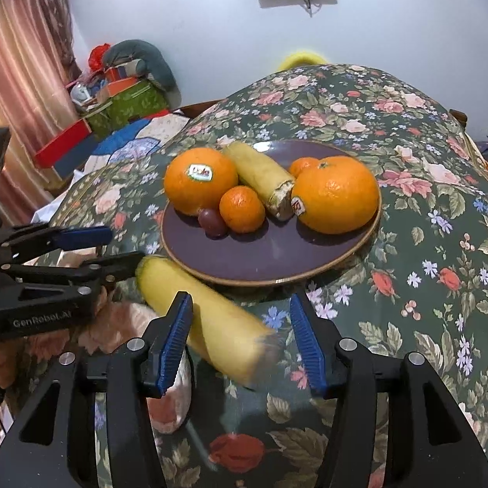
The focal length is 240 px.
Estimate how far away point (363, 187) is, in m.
0.136
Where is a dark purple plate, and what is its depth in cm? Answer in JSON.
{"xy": [285, 255], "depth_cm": 16.9}
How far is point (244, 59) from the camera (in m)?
1.132
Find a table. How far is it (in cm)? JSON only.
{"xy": [441, 255], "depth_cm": 13.9}
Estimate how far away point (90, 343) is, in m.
0.151
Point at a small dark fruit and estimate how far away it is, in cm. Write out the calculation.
Pixel: (212, 222)
Edge pixels: (204, 209), (219, 237)
Size in the image = √((219 − 204)² + (237 − 209)²) = 32 px
Real size ≈ 2.6 cm
Distance from the camera = focal length × real size / size in the image = 240 × 2.6 / 32 = 19.5 cm
